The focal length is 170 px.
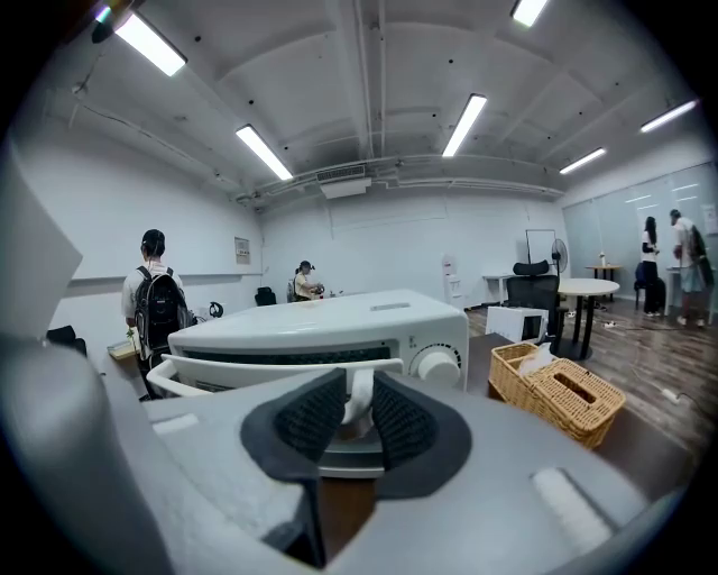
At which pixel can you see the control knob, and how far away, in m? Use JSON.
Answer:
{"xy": [436, 363], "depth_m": 0.136}

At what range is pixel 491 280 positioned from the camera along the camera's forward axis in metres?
3.31

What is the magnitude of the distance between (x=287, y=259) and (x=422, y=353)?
407.6 cm

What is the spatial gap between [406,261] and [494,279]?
2064mm

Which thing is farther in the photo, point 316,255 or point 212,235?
point 316,255

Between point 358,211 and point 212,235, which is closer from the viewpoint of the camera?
point 212,235

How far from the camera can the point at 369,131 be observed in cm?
211.2

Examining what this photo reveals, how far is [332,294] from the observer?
3.60 meters

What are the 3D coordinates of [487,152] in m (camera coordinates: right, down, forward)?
(2.796, -2.985, 2.604)

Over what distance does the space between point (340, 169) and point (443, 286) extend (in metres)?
3.11

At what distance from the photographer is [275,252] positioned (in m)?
3.77

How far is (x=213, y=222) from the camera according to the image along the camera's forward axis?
2.34 m

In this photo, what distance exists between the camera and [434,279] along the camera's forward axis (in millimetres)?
3447

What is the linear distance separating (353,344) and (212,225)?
3.56 meters

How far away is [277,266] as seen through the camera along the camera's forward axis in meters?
3.79

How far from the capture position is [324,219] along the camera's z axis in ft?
11.88

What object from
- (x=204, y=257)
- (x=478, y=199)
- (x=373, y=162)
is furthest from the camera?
(x=478, y=199)

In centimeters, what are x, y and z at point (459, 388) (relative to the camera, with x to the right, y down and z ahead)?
(10.4, 10.5, 14.8)
